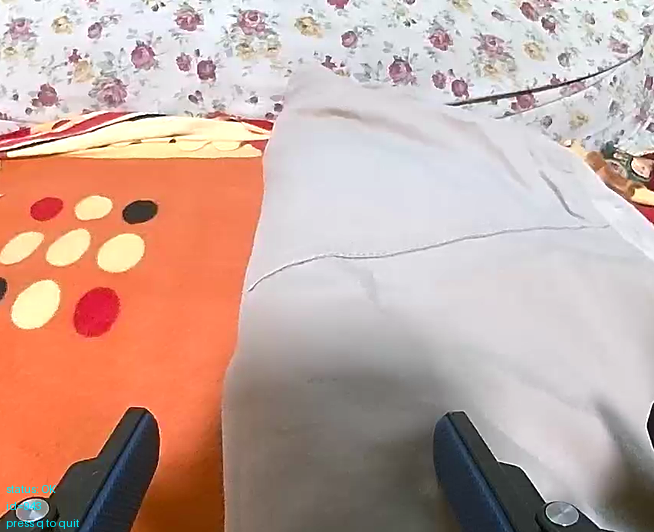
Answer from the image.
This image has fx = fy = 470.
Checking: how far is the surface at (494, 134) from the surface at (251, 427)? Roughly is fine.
about 21 cm
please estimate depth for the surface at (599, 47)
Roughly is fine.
about 48 cm
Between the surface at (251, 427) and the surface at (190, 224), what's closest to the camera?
the surface at (251, 427)
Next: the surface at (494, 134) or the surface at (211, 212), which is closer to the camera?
the surface at (494, 134)
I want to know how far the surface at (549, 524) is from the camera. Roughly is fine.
about 7 cm
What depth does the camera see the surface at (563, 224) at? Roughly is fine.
about 21 cm
